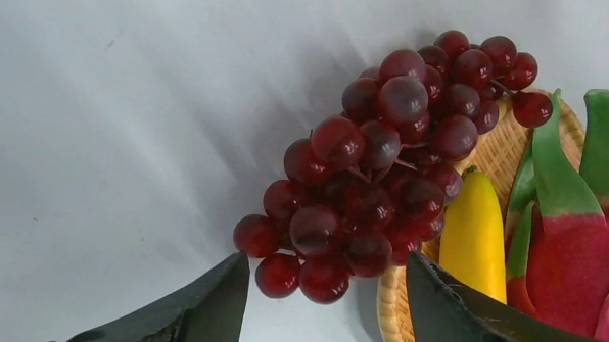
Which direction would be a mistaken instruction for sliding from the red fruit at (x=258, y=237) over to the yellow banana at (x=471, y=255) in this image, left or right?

Left.

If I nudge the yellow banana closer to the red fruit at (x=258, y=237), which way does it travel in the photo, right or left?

Left.

